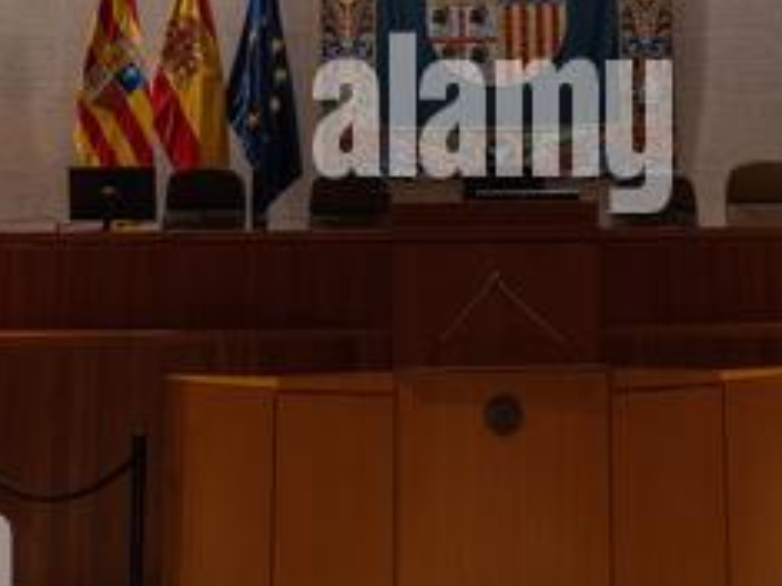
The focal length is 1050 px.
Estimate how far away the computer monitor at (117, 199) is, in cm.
472.5
